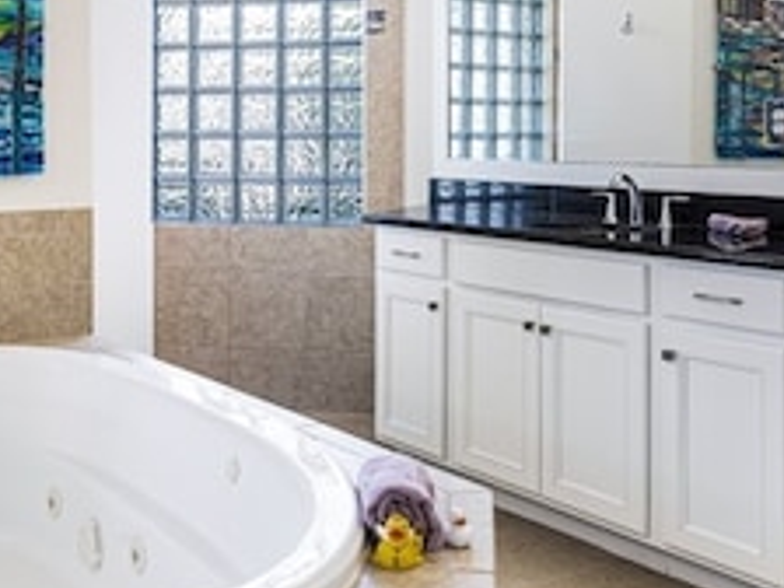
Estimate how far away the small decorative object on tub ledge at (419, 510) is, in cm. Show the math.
Edges: (396, 453), (396, 569)
Real size ≈ 17.2 cm
Size in the image = 569 - 453 = 116 px
Focal length ≈ 1020 px
Depth = focal length · real size / size in the image = 1020 · 17.2 / 116 = 151.2 cm
